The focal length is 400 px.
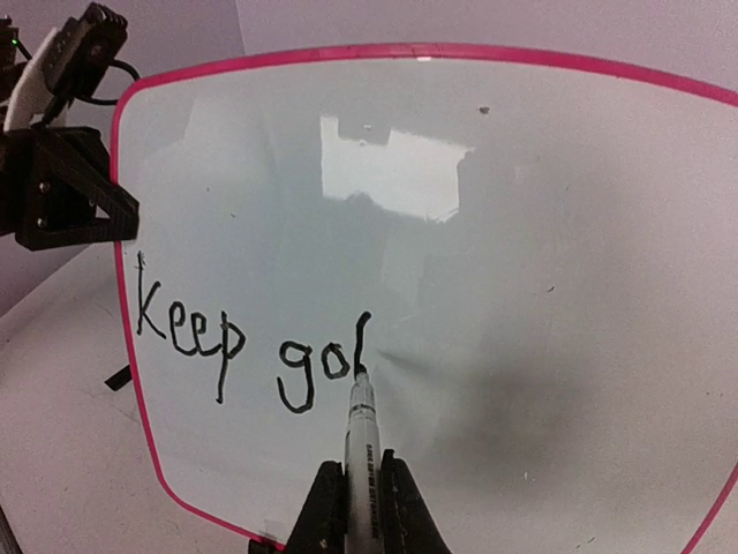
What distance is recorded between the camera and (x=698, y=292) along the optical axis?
0.115 m

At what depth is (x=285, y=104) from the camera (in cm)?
14.7

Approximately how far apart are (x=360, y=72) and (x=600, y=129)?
3.53 inches

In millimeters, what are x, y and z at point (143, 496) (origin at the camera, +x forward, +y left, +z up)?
(263, 180, -180)

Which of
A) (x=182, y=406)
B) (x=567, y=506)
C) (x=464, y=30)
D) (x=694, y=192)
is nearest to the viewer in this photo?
(x=694, y=192)

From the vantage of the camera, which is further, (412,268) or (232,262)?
(232,262)

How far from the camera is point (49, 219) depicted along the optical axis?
0.178 meters

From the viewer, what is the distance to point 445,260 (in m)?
0.143

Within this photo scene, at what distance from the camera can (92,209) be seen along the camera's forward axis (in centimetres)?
20.8

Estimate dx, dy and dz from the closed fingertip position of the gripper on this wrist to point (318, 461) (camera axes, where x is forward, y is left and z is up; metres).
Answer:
(0.091, 0.023, -0.040)

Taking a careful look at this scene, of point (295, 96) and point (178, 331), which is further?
point (178, 331)

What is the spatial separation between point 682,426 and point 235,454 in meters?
0.226

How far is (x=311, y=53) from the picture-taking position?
5.47 inches

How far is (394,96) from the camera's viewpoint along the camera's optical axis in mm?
134

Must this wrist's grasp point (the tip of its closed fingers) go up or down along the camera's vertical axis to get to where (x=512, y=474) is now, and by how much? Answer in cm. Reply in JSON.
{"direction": "down", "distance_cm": 3.6}

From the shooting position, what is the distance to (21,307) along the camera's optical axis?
46.6cm

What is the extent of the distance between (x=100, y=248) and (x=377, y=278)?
0.599 m

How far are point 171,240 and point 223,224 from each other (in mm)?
34

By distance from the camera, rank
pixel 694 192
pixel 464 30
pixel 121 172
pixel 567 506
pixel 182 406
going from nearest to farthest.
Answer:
pixel 694 192 → pixel 567 506 → pixel 121 172 → pixel 182 406 → pixel 464 30

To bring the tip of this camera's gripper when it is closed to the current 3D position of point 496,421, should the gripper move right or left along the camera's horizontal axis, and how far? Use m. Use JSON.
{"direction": "right", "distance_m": 0.054}

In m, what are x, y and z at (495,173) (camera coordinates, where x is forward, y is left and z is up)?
(0.131, -0.047, 0.037)

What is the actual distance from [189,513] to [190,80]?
296mm

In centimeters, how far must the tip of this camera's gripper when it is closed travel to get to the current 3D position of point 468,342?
7.2

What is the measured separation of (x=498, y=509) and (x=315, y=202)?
0.163 m

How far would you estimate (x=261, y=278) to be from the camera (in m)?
0.169

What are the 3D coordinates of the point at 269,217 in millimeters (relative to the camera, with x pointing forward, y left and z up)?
(161, 38, 25)

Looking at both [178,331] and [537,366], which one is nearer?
[537,366]
